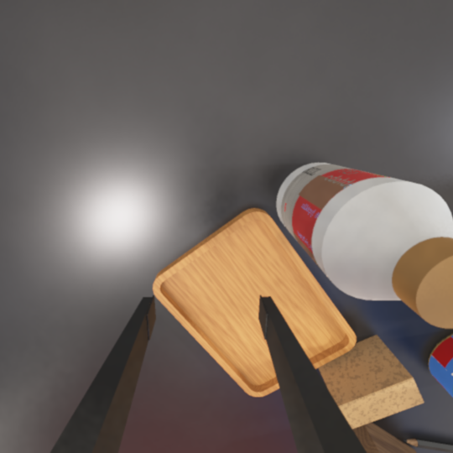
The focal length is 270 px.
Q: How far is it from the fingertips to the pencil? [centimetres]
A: 35.6 centimetres
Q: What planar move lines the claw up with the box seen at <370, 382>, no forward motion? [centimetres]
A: Right by 13.7 centimetres; down by 10.0 centimetres
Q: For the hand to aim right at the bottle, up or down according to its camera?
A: Up
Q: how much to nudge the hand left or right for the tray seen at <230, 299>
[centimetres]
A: Right by 2.2 centimetres
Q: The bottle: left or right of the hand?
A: Right
